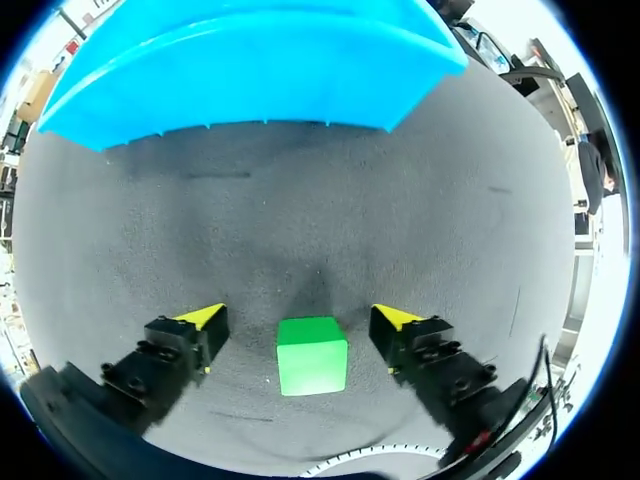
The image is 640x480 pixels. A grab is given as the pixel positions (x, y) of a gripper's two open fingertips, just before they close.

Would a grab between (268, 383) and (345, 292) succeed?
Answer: Yes

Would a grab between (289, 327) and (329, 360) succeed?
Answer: No

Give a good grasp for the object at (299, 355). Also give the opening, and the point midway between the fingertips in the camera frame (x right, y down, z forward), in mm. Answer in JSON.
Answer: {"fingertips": [[257, 347], [358, 341]], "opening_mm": 49, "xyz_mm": [0, 54, 91]}

